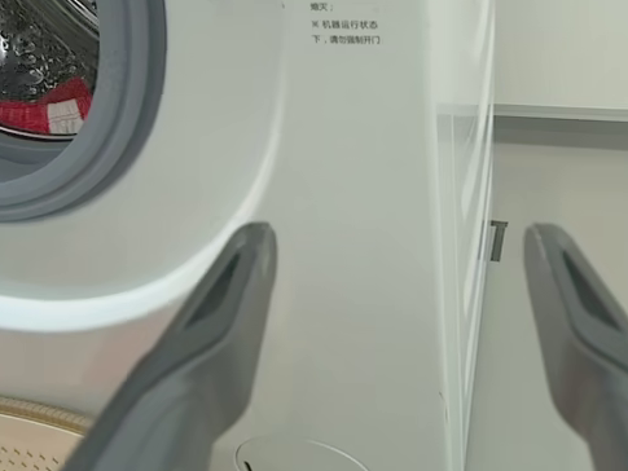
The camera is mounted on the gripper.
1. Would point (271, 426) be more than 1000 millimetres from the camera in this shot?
no
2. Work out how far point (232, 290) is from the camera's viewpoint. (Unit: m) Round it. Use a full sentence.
From the viewpoint of this photo, point (232, 290) is 0.09 metres away.
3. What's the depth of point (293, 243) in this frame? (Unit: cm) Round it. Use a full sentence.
Point (293, 243) has a depth from the camera of 31 centimetres.
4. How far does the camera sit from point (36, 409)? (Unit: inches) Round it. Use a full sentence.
The distance from the camera to point (36, 409) is 18 inches.
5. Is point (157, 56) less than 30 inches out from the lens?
yes
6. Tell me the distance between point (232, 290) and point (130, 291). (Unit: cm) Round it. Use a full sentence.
The Euclidean distance from point (232, 290) to point (130, 291) measures 32 centimetres.
